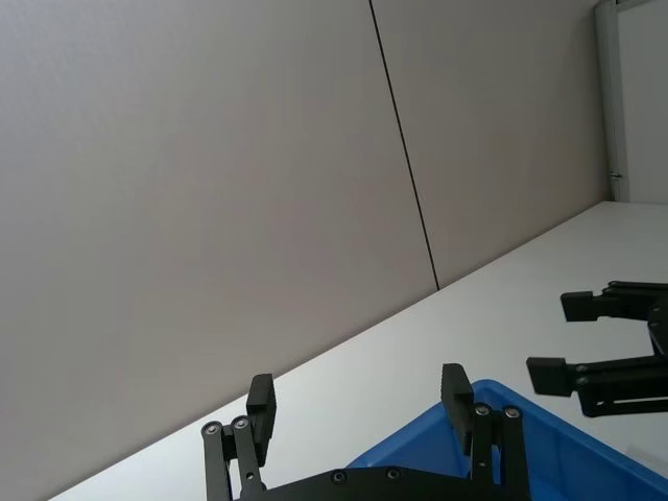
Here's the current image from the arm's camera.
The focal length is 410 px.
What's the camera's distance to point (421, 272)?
It's about 632 millimetres away.
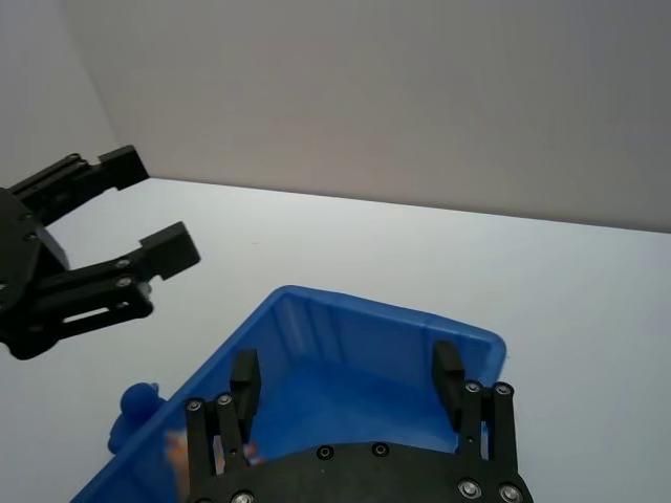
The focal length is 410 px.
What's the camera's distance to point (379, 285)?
It's about 430 millimetres away.
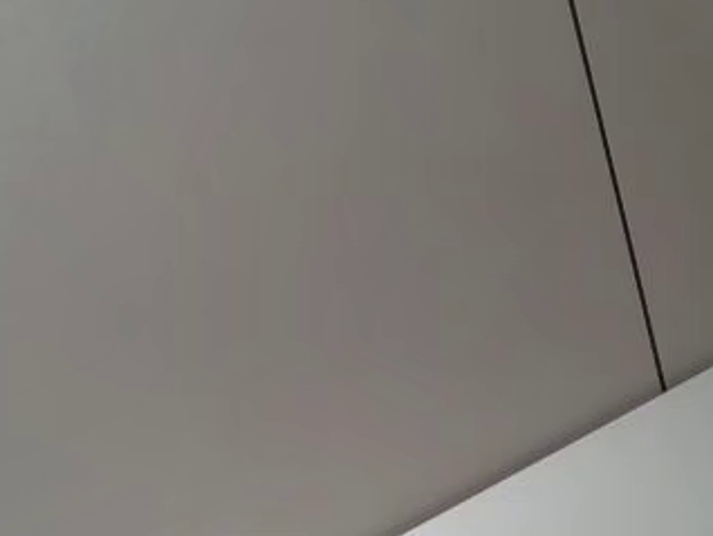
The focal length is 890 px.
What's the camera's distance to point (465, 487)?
It's about 579 millimetres away.
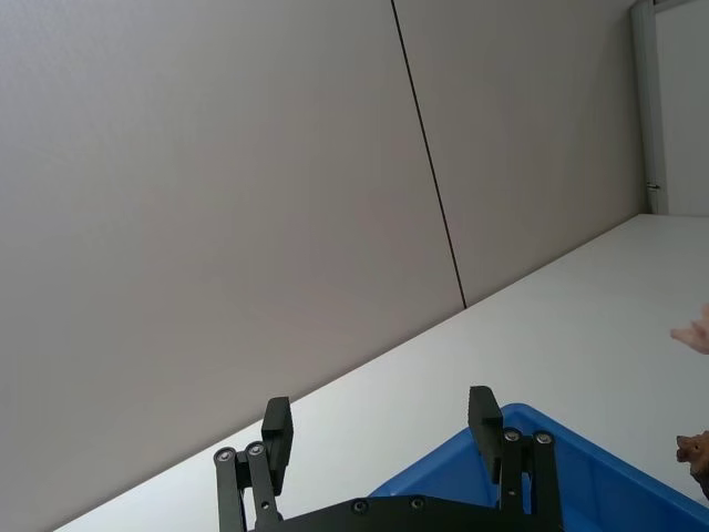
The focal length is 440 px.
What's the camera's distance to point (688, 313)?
It's about 498 millimetres away.
